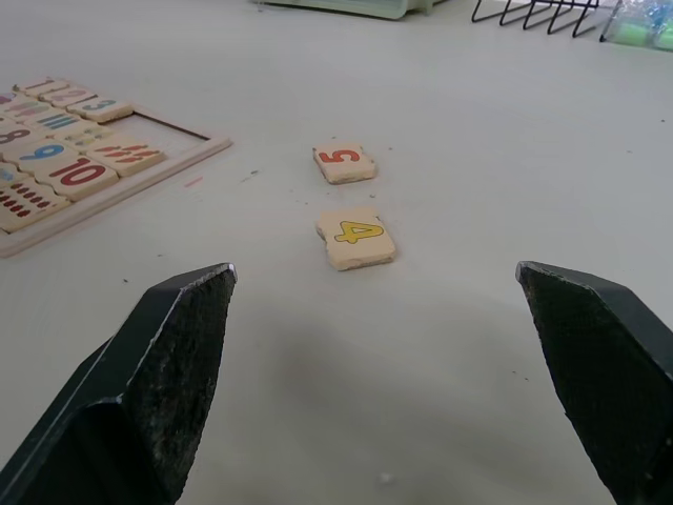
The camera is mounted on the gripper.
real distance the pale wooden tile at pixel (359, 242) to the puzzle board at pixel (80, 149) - 7 inches.
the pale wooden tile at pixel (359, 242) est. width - 1 inch.
